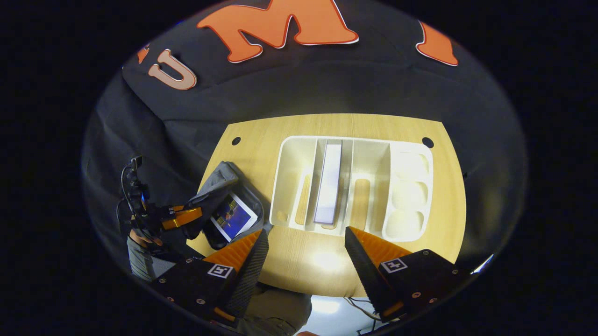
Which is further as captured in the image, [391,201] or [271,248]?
[271,248]

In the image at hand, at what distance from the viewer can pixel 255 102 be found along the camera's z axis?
22.00 inches

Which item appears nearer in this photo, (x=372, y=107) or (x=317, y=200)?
(x=317, y=200)

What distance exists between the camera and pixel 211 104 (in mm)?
546

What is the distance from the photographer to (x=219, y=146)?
0.730 metres

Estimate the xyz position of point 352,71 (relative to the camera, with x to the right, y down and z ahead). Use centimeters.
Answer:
(15.4, -33.0, 32.1)

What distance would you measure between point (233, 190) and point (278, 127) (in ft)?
1.204

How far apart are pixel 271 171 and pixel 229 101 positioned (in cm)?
40.0

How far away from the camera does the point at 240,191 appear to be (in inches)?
19.49

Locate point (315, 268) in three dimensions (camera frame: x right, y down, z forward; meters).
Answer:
(0.045, 0.314, 0.346)

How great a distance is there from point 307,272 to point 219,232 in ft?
1.083

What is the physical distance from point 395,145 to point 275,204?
0.316 metres

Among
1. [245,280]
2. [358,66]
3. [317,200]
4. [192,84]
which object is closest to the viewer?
[245,280]

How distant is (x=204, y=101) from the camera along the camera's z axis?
1.695ft

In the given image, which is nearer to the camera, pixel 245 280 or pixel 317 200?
pixel 245 280

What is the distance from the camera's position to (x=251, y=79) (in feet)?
1.326

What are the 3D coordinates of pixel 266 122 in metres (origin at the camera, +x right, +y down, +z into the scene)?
(-0.163, -0.277, 0.693)

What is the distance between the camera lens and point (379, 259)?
0.075 meters

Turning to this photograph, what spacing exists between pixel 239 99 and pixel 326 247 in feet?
2.254

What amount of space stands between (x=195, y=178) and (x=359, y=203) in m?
1.169

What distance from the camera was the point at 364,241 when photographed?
0.106 meters

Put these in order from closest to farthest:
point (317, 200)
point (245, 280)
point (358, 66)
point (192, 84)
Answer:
point (245, 280), point (317, 200), point (358, 66), point (192, 84)

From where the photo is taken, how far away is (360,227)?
372 mm
